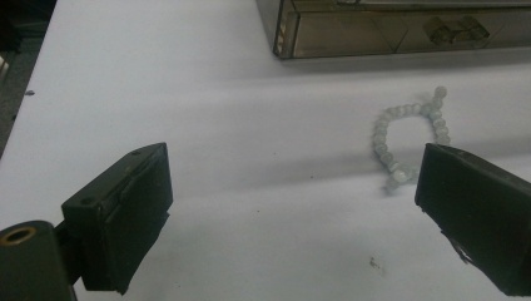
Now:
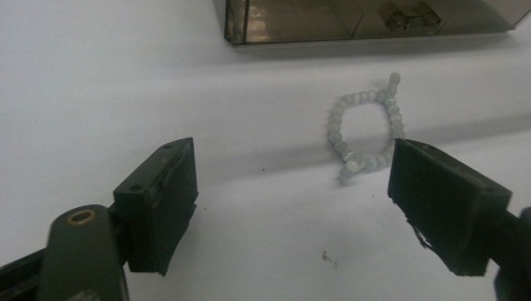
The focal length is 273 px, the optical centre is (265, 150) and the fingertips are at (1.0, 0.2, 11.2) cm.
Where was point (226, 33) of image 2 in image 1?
[274, 48]
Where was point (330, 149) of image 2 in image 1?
[375, 159]
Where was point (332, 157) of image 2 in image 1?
[378, 167]
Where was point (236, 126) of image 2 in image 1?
[284, 135]
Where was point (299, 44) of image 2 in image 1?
[343, 58]
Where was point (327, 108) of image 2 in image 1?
[372, 120]
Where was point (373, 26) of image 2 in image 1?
[418, 41]
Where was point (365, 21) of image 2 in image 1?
[409, 36]
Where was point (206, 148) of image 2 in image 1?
[246, 156]
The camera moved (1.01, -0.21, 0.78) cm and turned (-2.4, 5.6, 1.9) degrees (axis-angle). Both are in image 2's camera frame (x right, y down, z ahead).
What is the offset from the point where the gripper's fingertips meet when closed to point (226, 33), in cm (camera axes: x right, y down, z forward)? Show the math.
Same point in image 1: (274, 48)
Lens distortion: small
With the camera's turn undone = (274, 48) rotated by (2.4, -5.6, -1.9) degrees = (244, 35)
Parallax in x = 244 − 226 = 18 px
Pixels from centre = 244 − 265 = -21 px
Depth = (focal length × move right − pixels from centre × move ahead) / parallax = (273 × 1.01 − (-21) × 0.78) / 18 = (275.73 − (-16.38)) / 18 = 292.11 / 18 = 16.2 cm
Right of the camera = (x − centre x) × depth / focal length = (226 − 265) × 16.2 / 273 = -2.3 cm
Down from the camera = (y − centre y) × depth / focal length = (33 − 150) × 16.2 / 273 = -6.9 cm
Offset = (right, down, depth) − fingertips = (-2.3, -6.9, 16.2) − (1.0, 0.2, 11.2) = (-3.3, -7.1, 5.0) cm
Between the fingers? no
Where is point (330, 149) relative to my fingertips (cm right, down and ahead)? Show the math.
Same point in image 1: (375, 159)
Lens distortion: small, but the parallax is too slight for a reliable depth
Depth ≈ 13.1 cm
Right of the camera = (x − centre x) × depth / focal length = (330 − 265) × 13.1 / 273 = 3.1 cm
Down from the camera = (y − centre y) × depth / focal length = (149 − 150) × 13.1 / 273 = 0.0 cm
Offset = (right, down, depth) − fingertips = (3.1, 0.0, 13.1) − (1.0, 0.2, 11.2) = (2.1, -0.2, 1.9) cm
Between the fingers? no
